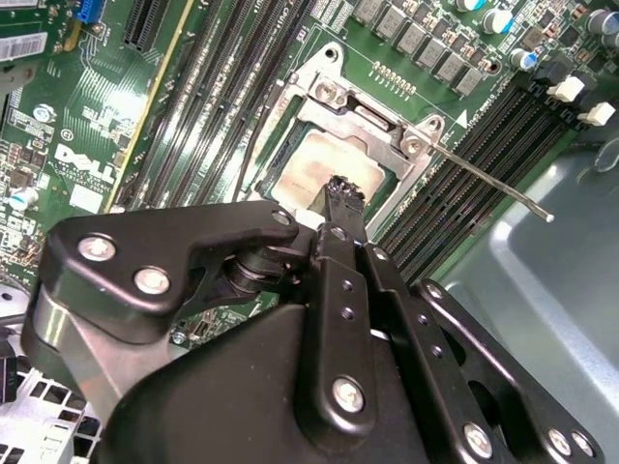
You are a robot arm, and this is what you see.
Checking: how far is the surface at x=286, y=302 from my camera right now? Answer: 11.2 centimeters
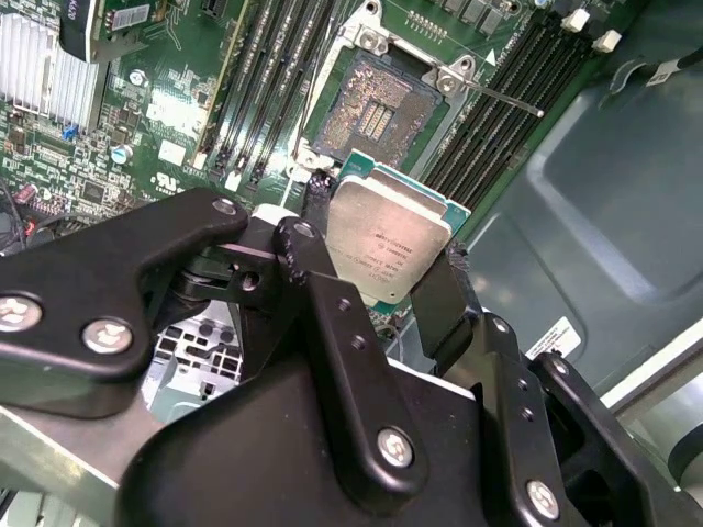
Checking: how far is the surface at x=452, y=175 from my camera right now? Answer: 25.6 centimeters
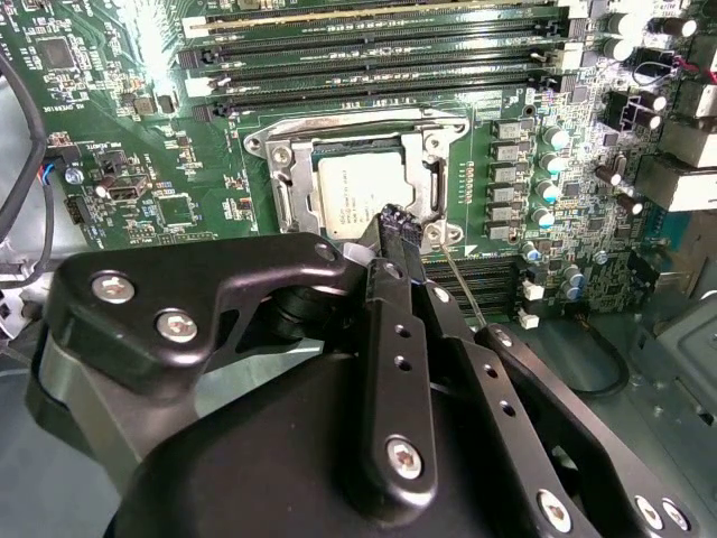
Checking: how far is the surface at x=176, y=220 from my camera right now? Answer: 22.2 centimeters
